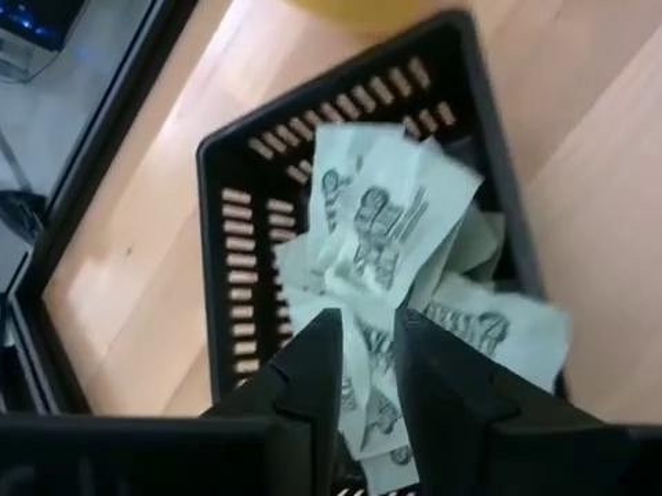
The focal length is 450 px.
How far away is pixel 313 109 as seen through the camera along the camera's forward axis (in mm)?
165

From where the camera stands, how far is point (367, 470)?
0.151 meters

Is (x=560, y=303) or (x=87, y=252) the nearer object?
(x=560, y=303)

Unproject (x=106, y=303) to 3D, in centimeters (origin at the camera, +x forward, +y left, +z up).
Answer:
(29.4, 15.1, -3.8)

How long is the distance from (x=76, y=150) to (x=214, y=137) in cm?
18.8

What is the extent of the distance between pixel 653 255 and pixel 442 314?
7.1 centimetres

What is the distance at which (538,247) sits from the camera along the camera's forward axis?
159mm

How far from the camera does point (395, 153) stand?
0.143 m

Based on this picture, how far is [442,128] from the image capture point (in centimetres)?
17.3

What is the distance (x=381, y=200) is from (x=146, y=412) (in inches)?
8.03

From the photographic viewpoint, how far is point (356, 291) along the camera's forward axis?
145 millimetres

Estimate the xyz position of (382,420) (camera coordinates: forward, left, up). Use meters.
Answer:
(0.147, -0.017, -0.057)

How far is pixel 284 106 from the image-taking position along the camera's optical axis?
164 millimetres

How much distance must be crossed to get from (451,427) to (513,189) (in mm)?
69

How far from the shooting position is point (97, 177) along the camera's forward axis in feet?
1.023

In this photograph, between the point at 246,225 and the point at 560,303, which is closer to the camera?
the point at 560,303

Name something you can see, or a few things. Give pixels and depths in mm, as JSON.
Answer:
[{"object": "sachet-filled black tray", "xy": [229, 234], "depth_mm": 180}]

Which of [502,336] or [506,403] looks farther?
[502,336]
